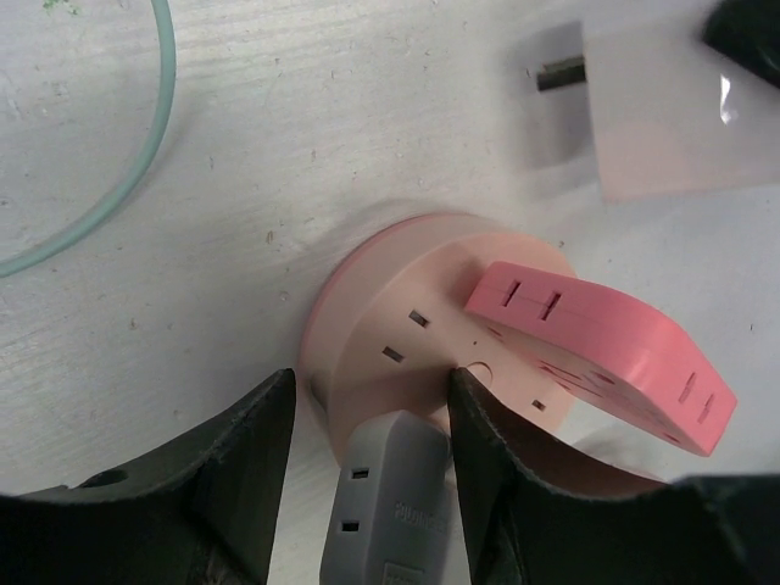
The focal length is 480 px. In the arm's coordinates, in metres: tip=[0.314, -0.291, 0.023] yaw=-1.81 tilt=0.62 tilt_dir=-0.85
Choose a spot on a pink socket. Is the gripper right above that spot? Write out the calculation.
Pink socket: pixel (401, 367)
Where the gripper would land: (371, 374)
Gap right in the picture ≈ 0.004 m
Gap up in the picture ≈ 0.007 m
Picture right, in the arm's axes = (cos(yaw), sin(yaw)) = (cos(-1.81), sin(-1.81)) = (-0.237, -0.972)
Picture up, in the arm's axes = (-sin(yaw), cos(yaw)) = (0.972, -0.237)
Move = gap right × picture right + gap up × picture up = 0.004 × (-0.237, -0.972) + 0.007 × (0.972, -0.237) = (0.006, -0.006) m
Goal = tip + move = (0.314, -0.291) + (0.006, -0.006) = (0.320, -0.297) m
Length of the move = √(0.006² + (-0.006)²) = 0.008 m
Lined up (within 0.02 m)? 0.008 < 0.02, so yes
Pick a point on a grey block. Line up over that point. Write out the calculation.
Grey block: pixel (390, 499)
Where the gripper would land: (371, 374)
Gap right in the picture ≈ -0.011 m (as if seen from straight overhead; perspective puts the point's pixel right of the landing spot)
Gap up in the picture ≈ -0.011 m
Picture right, in the arm's axes = (cos(yaw), sin(yaw)) = (cos(-1.81), sin(-1.81)) = (-0.237, -0.972)
Picture up, in the arm's axes = (-sin(yaw), cos(yaw)) = (0.972, -0.237)
Move = gap right × picture right + gap up × picture up = -0.011 × (-0.237, -0.972) + (-0.011) × (0.972, -0.237) = (-0.008, 0.013) m
Goal = tip + move = (0.314, -0.291) + (-0.008, 0.013) = (0.306, -0.278) m
Length of the move = √((-0.008)² + 0.013²) = 0.015 m
Lined up to begin with (within 0.02 m)? 0.015 < 0.02, so yes
